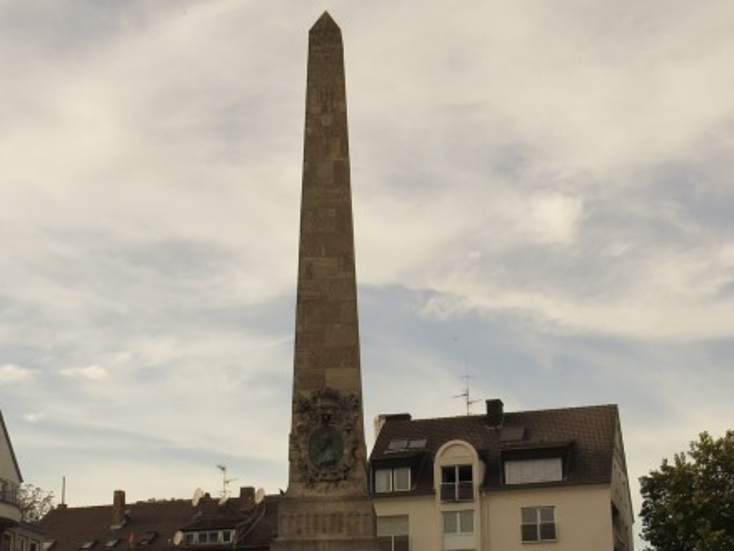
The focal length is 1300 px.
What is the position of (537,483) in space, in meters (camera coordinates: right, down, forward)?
(8.50, 10.33, 64.05)

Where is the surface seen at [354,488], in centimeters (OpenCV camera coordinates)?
(-29, 498, 3009)

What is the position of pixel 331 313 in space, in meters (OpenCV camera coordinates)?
(-0.87, 0.92, 31.41)

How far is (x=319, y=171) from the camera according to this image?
107 ft

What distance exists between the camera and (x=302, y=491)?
3021cm

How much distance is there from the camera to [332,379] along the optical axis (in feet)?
102

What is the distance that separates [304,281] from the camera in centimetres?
3174

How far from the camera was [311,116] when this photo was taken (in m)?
33.1

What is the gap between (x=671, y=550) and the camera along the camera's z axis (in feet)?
185

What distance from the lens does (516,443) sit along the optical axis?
66.7 metres

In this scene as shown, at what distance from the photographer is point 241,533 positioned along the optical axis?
7682cm

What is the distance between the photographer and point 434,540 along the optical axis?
2520 inches

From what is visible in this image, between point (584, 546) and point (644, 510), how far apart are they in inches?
203
